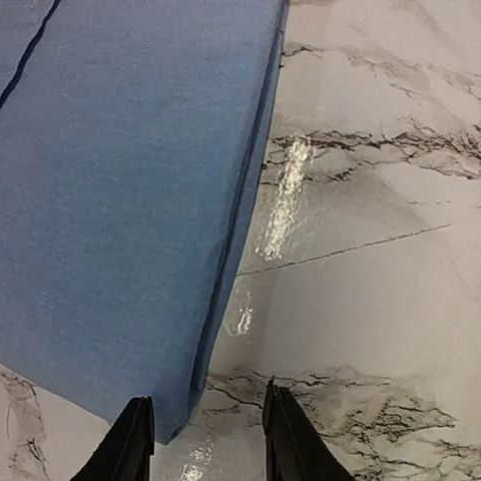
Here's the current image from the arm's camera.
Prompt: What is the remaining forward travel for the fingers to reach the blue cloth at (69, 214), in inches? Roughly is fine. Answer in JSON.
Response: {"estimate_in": 3}

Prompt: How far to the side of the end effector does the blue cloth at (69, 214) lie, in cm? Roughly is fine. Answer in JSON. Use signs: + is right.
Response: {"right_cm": -6}

